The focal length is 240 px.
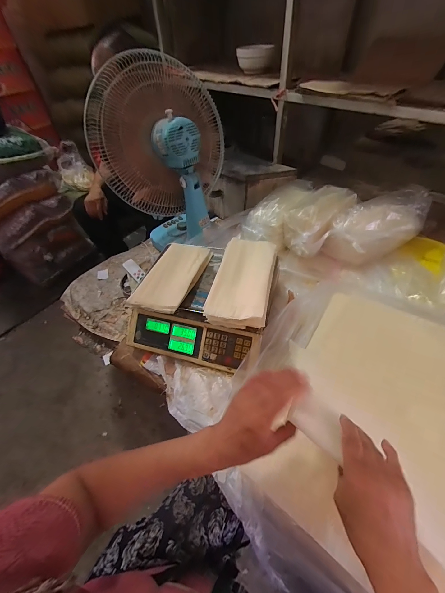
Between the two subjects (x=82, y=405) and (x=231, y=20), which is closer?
(x=82, y=405)

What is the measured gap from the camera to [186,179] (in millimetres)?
707

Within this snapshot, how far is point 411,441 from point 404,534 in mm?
201

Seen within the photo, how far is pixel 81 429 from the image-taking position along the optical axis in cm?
101.3

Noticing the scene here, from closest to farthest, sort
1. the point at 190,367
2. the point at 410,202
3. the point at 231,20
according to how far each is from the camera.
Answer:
the point at 190,367, the point at 410,202, the point at 231,20

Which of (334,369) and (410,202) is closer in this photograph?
(334,369)

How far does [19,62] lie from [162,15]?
105.6cm

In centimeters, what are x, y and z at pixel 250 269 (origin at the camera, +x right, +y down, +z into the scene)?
(6.5, -6.2, 56.7)

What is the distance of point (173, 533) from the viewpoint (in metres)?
0.429

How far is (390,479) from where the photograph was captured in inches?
10.32

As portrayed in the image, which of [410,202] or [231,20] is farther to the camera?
[231,20]

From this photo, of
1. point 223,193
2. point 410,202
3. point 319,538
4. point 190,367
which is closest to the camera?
point 319,538

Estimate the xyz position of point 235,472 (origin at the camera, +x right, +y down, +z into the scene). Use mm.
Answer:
(22, 312, 434)

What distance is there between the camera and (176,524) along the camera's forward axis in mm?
437

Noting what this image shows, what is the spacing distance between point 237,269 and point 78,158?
171.2 cm

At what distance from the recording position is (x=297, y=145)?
5.149ft

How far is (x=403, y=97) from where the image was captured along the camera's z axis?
68.1cm

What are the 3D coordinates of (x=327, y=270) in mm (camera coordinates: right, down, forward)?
(329, -81, 765)

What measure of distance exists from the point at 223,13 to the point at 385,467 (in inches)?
72.90

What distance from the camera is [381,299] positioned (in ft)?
1.915

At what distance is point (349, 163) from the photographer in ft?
4.018

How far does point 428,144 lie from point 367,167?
0.770 feet

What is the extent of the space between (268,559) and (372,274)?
0.684m
